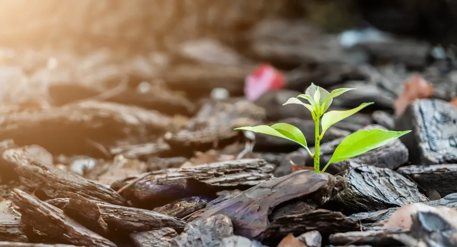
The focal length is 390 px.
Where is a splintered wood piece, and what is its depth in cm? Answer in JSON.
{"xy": [196, 180], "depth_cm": 17.4}
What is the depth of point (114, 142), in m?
0.25
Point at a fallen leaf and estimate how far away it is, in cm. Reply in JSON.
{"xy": [413, 93], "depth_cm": 27.4}
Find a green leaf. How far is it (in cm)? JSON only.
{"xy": [363, 143], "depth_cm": 15.6}
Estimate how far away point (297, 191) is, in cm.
14.4
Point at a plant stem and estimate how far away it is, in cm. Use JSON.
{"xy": [317, 146], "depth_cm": 16.0}
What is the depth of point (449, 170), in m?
0.17
